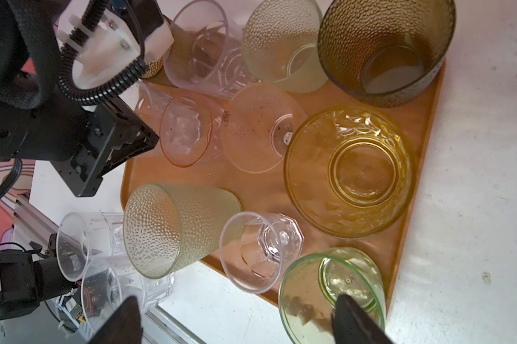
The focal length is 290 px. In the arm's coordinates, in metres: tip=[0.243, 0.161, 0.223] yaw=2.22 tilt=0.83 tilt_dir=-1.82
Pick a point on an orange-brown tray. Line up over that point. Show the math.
Orange-brown tray: pixel (424, 141)
Where the gripper would land: (339, 243)
Offset right in the picture ≈ 0.061 m
Offset up in the picture ≈ 0.075 m
Picture right, in the arm's axes = (cos(yaw), sin(yaw)) = (cos(2.22), sin(2.22)) = (-0.605, 0.797)
Picture up, in the arm's axes = (-sin(yaw), cos(yaw)) = (-0.797, -0.605)
Move = offset right · picture right + offset up · picture up = 0.061 · (-0.605, 0.797) + 0.075 · (-0.797, -0.605) = (-0.097, 0.003) m
Goal = tip + move = (0.243, 0.161) + (-0.097, 0.003) = (0.146, 0.164) m
Length of the move = √((-0.097)² + 0.003²) = 0.097 m
Lined up already (within 0.02 m)? 0.097 ≥ 0.02, so no
